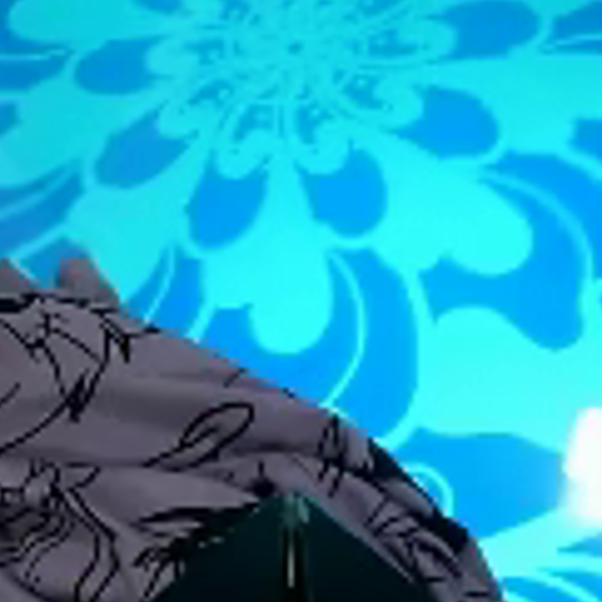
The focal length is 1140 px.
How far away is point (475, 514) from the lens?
49.2cm

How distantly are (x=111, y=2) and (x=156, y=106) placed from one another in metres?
0.095

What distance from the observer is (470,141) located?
23.57 inches

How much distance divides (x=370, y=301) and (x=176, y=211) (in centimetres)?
12.4

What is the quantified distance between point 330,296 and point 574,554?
0.175 meters

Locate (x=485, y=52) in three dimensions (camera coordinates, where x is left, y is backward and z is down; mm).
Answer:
(-99, -628, -133)

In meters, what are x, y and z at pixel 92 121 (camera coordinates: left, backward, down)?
(0.120, -0.665, -0.103)

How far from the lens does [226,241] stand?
1.960 feet

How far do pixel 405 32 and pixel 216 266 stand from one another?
175 millimetres

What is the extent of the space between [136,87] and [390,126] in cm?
15.6

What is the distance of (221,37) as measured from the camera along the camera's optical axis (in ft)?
2.222

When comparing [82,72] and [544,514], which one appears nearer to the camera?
[544,514]

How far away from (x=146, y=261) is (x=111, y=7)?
194 millimetres

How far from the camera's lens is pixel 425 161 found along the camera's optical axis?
59.8cm

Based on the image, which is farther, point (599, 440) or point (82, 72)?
point (82, 72)

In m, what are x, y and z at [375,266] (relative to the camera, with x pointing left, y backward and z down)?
(-0.037, -0.571, -0.017)

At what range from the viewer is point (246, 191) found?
2.011 feet

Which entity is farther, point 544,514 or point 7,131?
point 7,131

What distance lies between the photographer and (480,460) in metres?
0.505

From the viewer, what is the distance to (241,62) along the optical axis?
663mm

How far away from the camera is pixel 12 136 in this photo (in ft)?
2.205
